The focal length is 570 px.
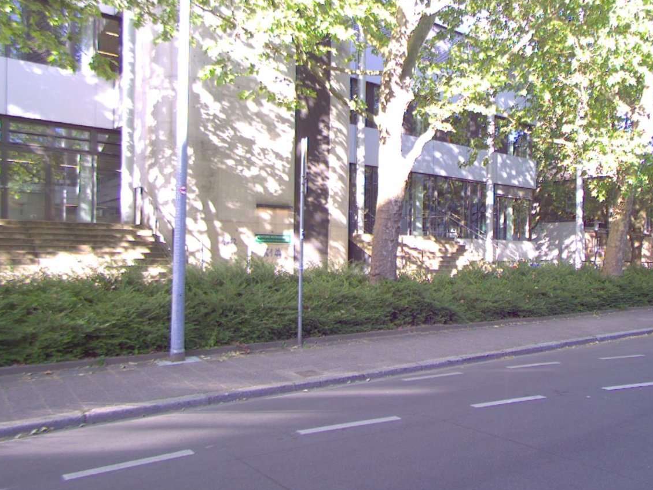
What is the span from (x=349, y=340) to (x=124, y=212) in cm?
962

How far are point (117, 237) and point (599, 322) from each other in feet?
40.4

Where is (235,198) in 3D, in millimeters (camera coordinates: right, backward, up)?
(-2683, -17602, 1344)

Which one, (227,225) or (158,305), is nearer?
(158,305)

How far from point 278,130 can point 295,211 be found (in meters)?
2.50

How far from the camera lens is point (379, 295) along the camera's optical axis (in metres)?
10.7

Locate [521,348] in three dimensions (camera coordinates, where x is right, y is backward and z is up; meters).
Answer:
(3.36, -9.55, -1.72)

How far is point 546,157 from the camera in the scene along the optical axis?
1434 inches

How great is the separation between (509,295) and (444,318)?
7.21 ft

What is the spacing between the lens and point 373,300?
10.6 metres

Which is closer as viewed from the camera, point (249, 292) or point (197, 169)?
point (249, 292)

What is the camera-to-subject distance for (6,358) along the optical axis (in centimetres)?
734

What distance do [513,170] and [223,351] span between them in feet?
89.6

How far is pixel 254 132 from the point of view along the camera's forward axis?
58.9ft

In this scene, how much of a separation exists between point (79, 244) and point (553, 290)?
38.3 ft

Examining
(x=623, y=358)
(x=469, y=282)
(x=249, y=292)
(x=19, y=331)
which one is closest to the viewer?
(x=19, y=331)

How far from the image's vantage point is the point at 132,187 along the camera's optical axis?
17.0m

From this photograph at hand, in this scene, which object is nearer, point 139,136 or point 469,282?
point 469,282

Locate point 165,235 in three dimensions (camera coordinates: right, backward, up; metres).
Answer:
(-4.56, -17.03, 0.25)

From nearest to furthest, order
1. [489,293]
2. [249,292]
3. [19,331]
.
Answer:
[19,331], [249,292], [489,293]

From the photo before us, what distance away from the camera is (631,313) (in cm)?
1437

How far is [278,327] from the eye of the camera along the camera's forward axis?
30.4 feet

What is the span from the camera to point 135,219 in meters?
17.9
